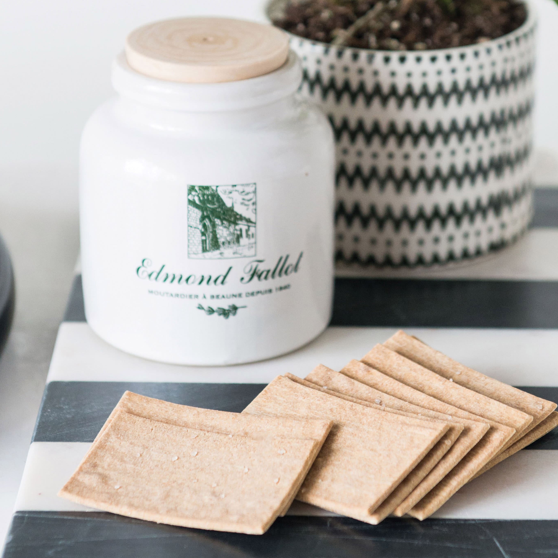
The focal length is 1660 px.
What's the camera depth reading for point 294,182 in centimetres? Reply in plain English.
49.2 cm or so.
What's the distance from my viewpoint to the patterned ceramic planter @ 425,145 in centimetres? Reply in plain English.
Estimated at 55.1 cm.
Estimate the distance that separates the square cracker @ 189,475 and the wooden jar lid @ 205,49. [centimetres] Reply in plain English.
About 12.8 cm apart.
How far away does the square cracker @ 189,475 sit from the point where this was shot in centimetres? Reply in plain English.
Somewhere near 44.9 cm.
what depth is the wooden jar lid at
[centimetres] Reply in plain English.
The depth is 48.9 cm.
need distance the patterned ceramic planter @ 425,145 to point 473,277
[centimetres] Reply in plain English.
My estimate is 5.2 cm.
What is the distance between the camera and the white ceramic jar in centimetres? Reply in plain English.
Somewhere near 48.4 cm.
